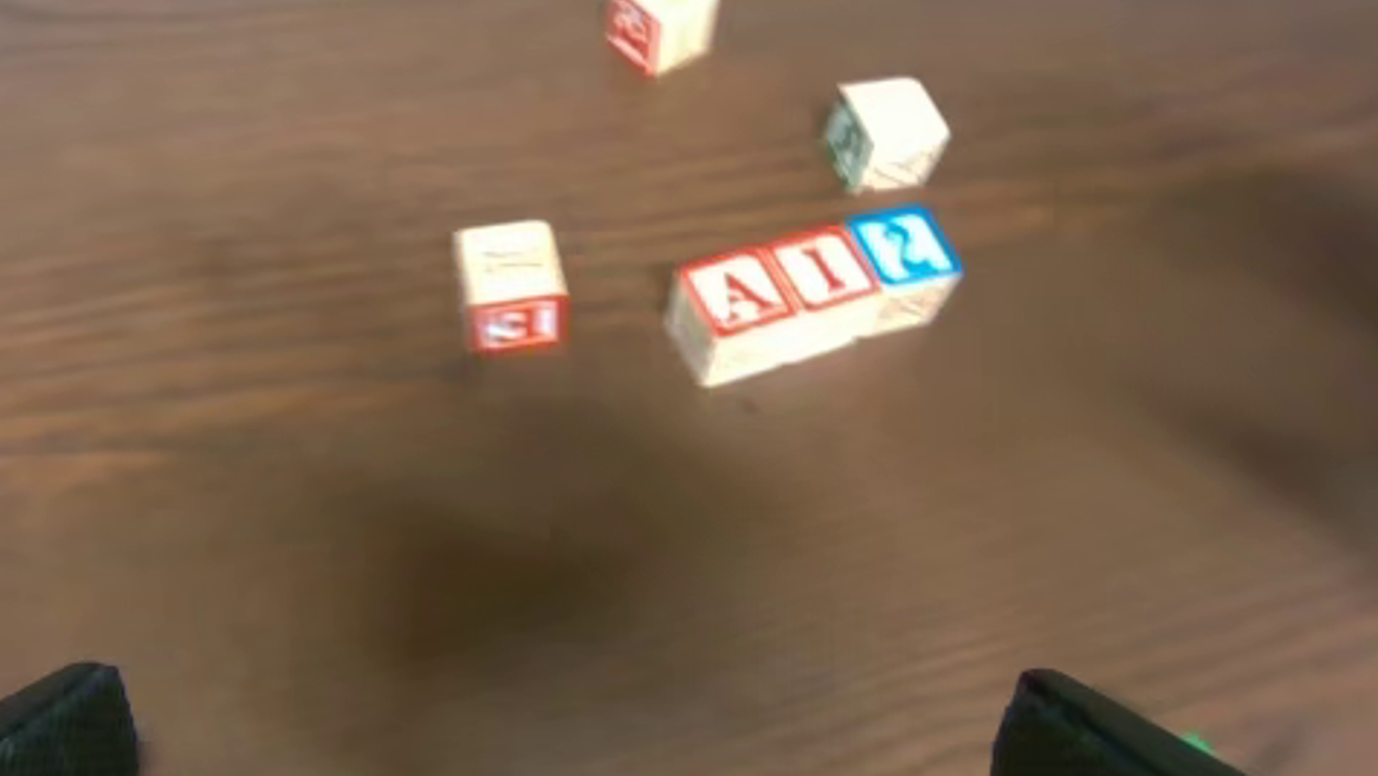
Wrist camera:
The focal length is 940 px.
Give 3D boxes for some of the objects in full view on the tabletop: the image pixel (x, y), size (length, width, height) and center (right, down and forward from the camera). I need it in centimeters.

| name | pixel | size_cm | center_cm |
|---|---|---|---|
| white letter cube | [730, 317] | [3.3, 3.2, 3.0] | [1.3, -2.1, 31.6] |
| white letter cube | [513, 291] | [3.2, 3.1, 3.1] | [-5.9, -3.1, 30.8] |
| white letter cube | [838, 296] | [3.2, 3.1, 3.0] | [4.2, -3.0, 32.7] |
| white letter cube | [916, 267] | [3.1, 2.9, 3.1] | [6.9, -3.8, 33.7] |
| white letter cube | [881, 134] | [3.4, 3.0, 3.1] | [7.2, -9.3, 37.0] |

